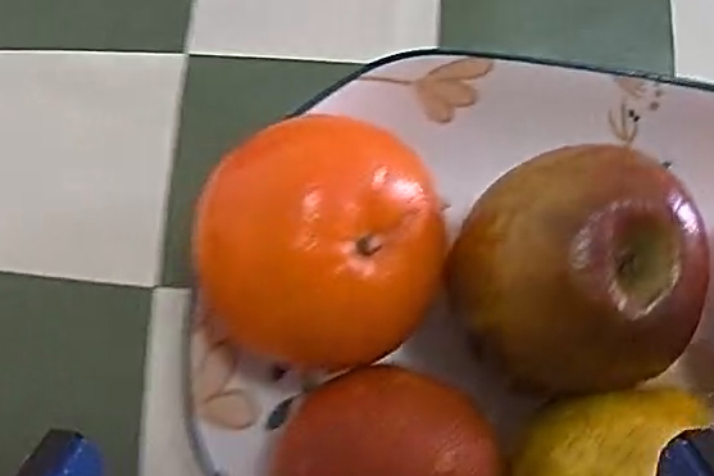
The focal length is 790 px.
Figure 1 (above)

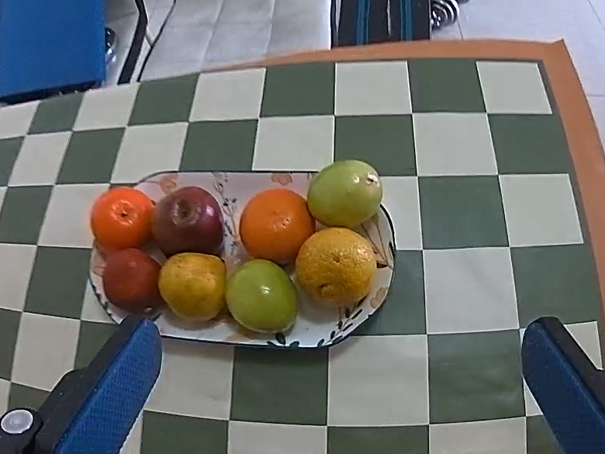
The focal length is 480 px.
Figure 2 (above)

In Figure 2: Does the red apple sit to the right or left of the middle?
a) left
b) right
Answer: a
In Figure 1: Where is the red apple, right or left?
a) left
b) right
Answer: b
